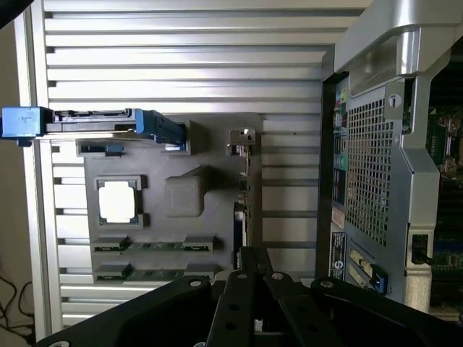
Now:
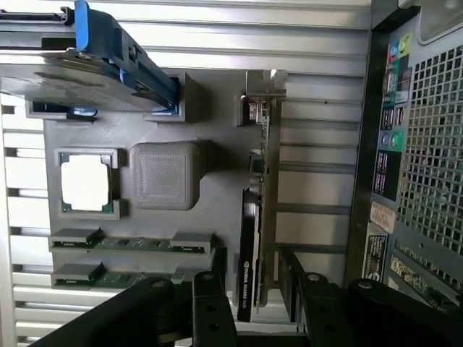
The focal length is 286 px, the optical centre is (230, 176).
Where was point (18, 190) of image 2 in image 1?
[63, 209]
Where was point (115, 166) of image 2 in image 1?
[139, 188]
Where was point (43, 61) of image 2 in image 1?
[111, 136]
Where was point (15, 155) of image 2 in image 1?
[60, 182]
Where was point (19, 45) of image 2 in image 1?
[102, 128]
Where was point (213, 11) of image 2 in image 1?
[208, 71]
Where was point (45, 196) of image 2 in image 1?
[85, 213]
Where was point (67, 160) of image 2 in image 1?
[103, 186]
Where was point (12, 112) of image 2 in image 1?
[58, 151]
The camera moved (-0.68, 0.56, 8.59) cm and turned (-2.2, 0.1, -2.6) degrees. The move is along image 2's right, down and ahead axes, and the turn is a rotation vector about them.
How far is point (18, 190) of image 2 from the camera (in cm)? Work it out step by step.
In image 1: (63, 209)
Lens distortion: small
With the camera's turn undone = (63, 209) rotated by (2.2, -0.1, 2.6) degrees = (62, 190)
Shift in x = 62 - 18 = 44 px
Pixels from centre = 62 - 230 = -168 px
Depth = (focal length * move right - pixels from centre * move ahead) / shift = (286 * (-0.68) - (-168) * 8.59) / 44 = (-194.48 - (-1443.12)) / 44 = 1248.64 / 44 = 28.4 cm
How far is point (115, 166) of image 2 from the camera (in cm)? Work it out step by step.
In image 1: (139, 188)
Lens distortion: small
With the camera's turn undone = (139, 188) rotated by (2.2, -0.1, 2.6) degrees = (138, 173)
Shift in x = 138 - 115 = 23 px
Pixels from centre = 138 - 230 = -92 px
Depth = (focal length * move right - pixels from centre * move ahead) / shift = (286 * (-0.68) - (-92) * 8.59) / 23 = (-194.48 - (-790.28)) / 23 = 595.8 / 23 = 25.9 cm
